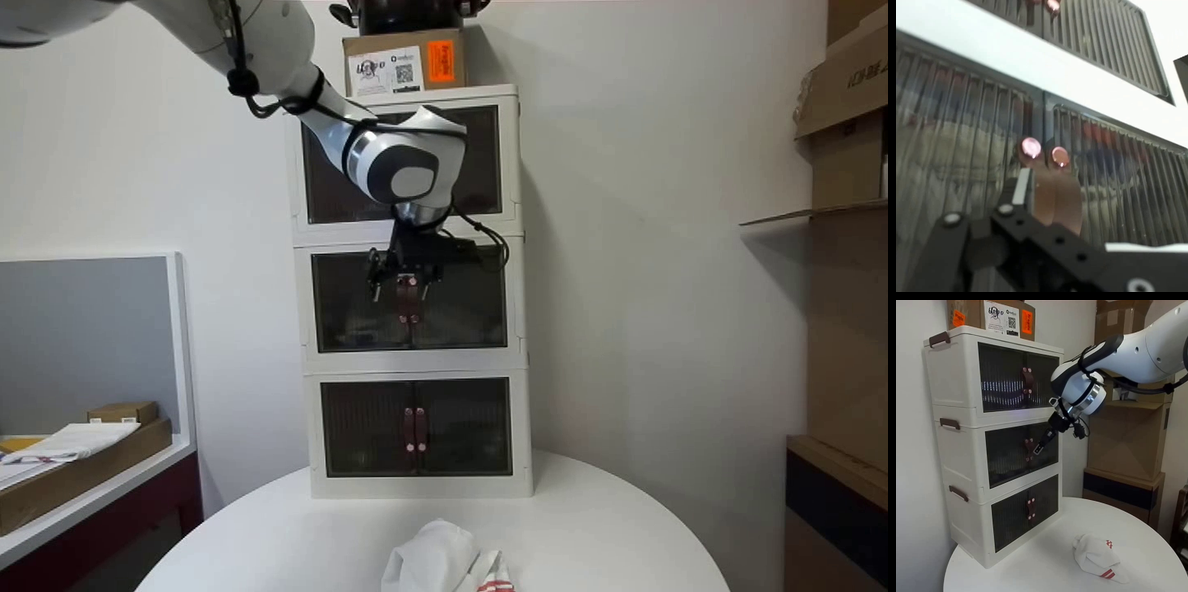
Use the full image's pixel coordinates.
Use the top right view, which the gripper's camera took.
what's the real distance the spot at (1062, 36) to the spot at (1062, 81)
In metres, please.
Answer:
Roughly 0.069 m.
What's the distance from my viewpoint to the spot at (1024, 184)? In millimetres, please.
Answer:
Roughly 136 mm.
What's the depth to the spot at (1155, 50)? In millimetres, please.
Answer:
Roughly 428 mm.
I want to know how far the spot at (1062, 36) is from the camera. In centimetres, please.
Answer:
Roughly 32.2 cm.
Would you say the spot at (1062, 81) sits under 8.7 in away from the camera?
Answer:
No.
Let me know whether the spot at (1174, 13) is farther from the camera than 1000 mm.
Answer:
No.
